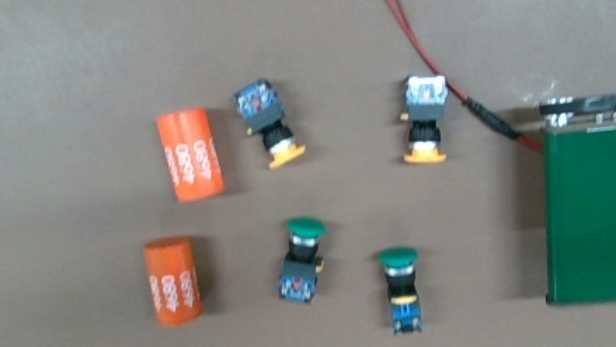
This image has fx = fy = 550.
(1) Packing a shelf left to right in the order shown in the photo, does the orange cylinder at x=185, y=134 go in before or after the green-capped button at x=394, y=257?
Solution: Before
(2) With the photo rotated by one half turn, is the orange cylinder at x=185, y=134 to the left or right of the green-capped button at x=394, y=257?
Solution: Right
